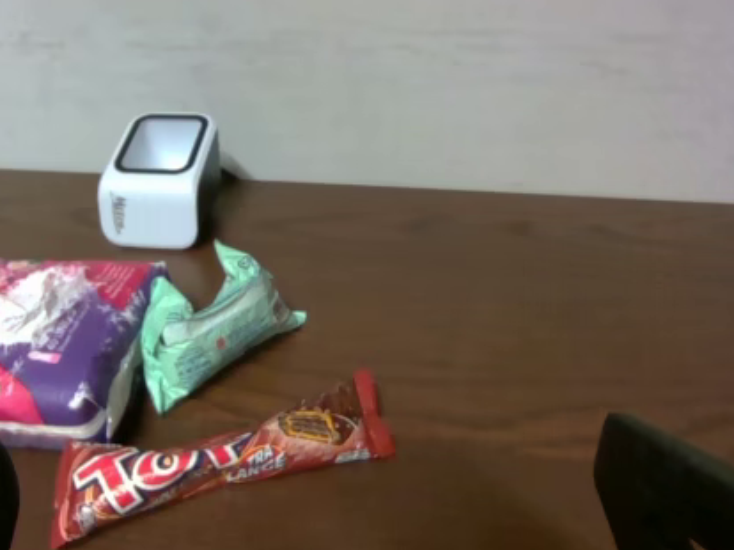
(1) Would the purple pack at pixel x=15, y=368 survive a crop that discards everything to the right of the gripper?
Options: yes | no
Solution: yes
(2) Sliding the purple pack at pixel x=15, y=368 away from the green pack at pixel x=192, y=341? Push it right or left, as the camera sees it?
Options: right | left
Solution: left
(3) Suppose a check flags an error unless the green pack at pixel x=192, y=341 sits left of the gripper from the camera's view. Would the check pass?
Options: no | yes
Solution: yes
